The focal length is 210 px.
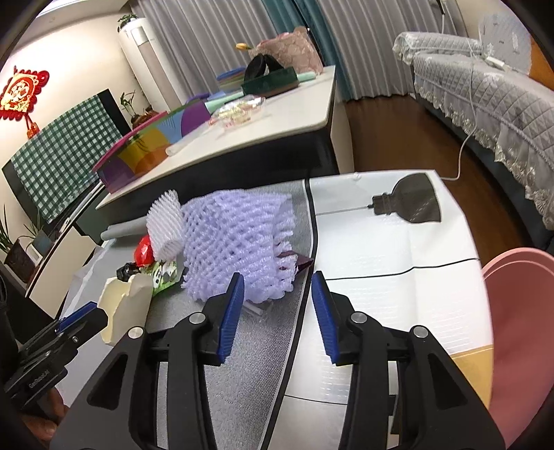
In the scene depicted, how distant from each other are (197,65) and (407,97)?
6.706ft

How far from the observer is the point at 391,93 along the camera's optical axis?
145.4 centimetres

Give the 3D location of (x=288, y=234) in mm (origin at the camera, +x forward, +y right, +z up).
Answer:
(150, 9, -5)

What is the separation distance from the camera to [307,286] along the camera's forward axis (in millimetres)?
171

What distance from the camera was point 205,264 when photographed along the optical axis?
177mm

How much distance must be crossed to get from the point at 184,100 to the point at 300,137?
206.3 centimetres

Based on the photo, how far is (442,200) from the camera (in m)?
0.146

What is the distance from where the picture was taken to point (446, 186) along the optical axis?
21.92 inches

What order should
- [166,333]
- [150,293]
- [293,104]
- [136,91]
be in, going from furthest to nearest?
[136,91] > [293,104] > [150,293] > [166,333]

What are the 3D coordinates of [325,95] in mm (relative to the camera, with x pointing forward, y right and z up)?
(261, 71, 192)

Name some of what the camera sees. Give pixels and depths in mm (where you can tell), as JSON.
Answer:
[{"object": "white printed sheet", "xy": [398, 277], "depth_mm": 136}, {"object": "pink bin", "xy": [519, 329]}]

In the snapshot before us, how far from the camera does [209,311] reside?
8.7 centimetres

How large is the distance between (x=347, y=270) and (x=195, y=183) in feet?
0.683

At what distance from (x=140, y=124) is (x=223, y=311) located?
0.550 metres

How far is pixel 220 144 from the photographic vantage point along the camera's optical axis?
23.4 cm

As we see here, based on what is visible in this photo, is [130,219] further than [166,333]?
Yes

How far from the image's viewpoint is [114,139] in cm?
119.4
